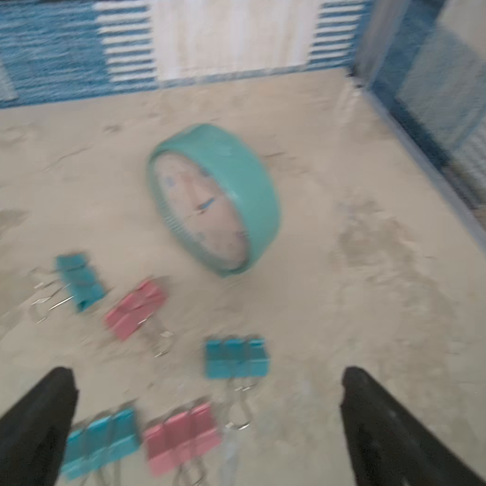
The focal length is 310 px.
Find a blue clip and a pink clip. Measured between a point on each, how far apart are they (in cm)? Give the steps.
Blue clip: pixel (100, 443), depth ≈ 22.2 cm
Pink clip: pixel (183, 436), depth ≈ 22.6 cm
Difference across the image ≈ 5.9 cm
Depth difference = 22.6 − 22.2 = 0.4 cm
Straight-line distance = √(difference across the image² + depth difference²) = √(5.9² + 0.4²) = 5.9 cm
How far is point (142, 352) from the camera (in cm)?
27.1
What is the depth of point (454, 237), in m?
0.345
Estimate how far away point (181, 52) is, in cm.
48.1
